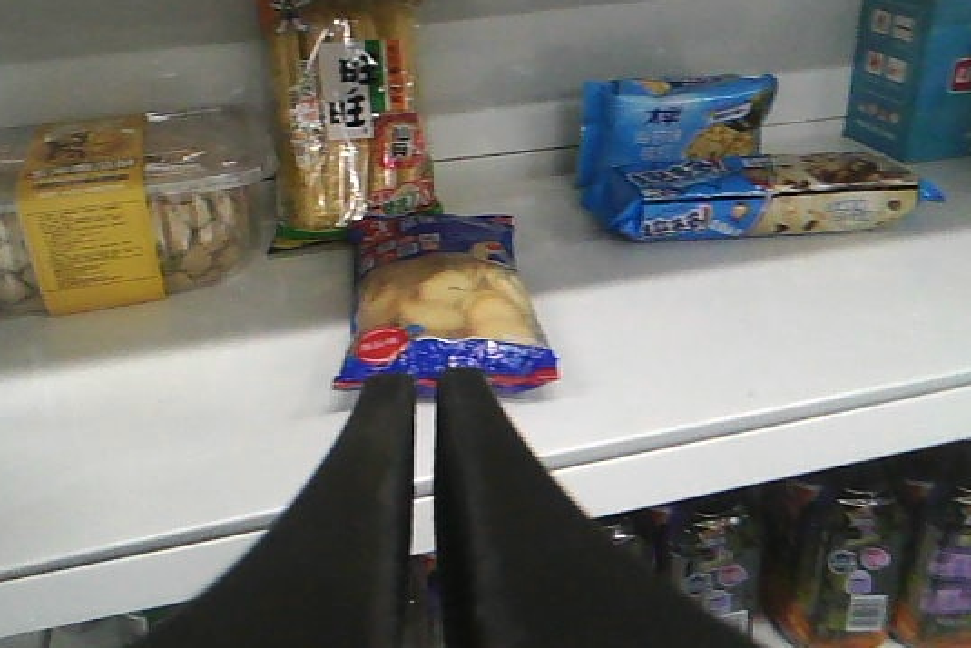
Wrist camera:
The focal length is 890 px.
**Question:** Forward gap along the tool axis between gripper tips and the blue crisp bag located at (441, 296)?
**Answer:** about 14.2 inches

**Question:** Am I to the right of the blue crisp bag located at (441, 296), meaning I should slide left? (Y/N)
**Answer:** N

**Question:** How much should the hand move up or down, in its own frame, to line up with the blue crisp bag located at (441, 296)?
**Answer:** 6.2 inches down

